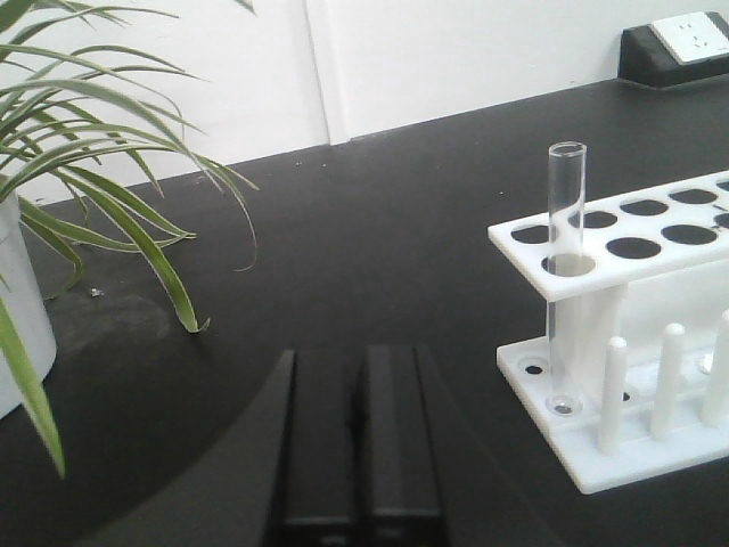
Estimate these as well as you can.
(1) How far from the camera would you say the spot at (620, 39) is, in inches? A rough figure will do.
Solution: Approximately 32 in
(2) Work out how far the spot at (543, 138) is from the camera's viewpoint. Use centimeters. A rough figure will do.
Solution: Approximately 68 cm
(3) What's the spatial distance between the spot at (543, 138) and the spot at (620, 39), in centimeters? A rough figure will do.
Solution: Approximately 28 cm
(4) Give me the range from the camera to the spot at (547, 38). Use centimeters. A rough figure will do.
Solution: Approximately 80 cm
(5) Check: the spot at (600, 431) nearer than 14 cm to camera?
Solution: No
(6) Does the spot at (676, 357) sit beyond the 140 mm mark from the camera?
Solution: Yes
